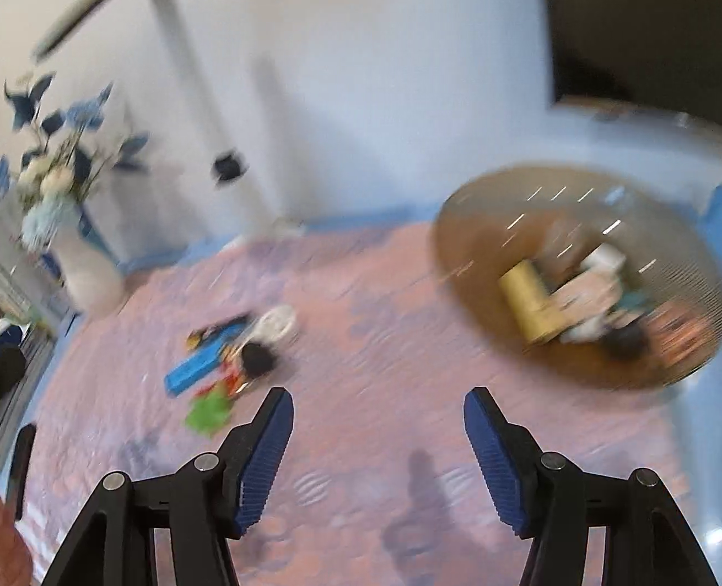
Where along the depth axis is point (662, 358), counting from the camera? 16.8 centimetres.
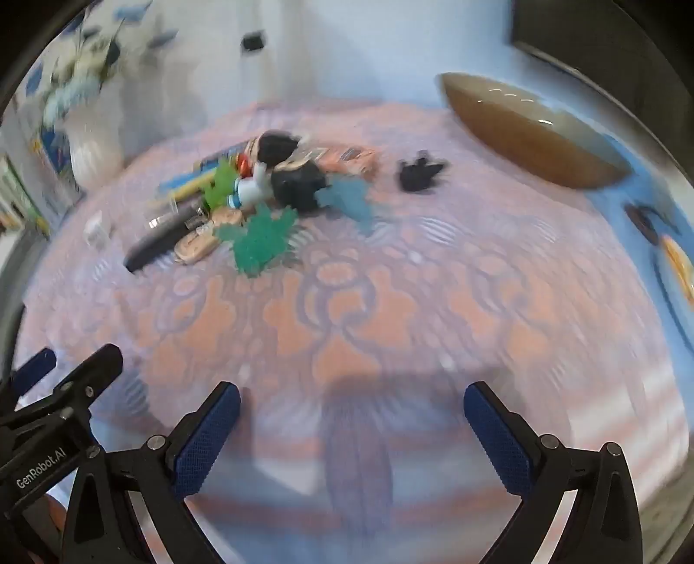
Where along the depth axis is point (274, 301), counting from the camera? 12.8 centimetres.
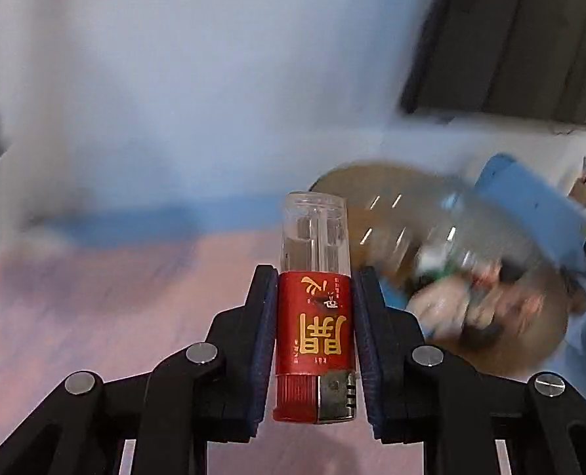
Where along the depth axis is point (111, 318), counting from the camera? 27.0 centimetres.
